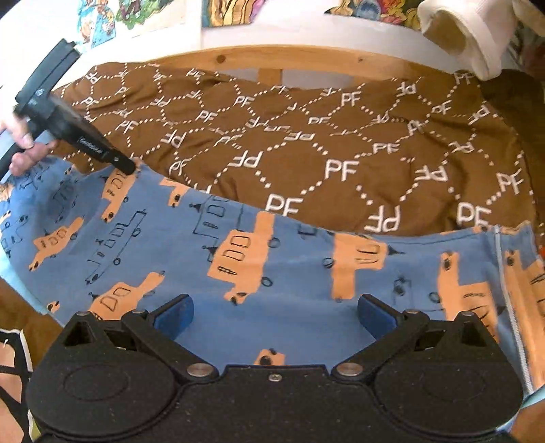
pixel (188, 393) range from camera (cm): 4.6
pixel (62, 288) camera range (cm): 16.7
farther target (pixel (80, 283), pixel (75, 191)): pixel (75, 191)
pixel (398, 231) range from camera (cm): 20.5
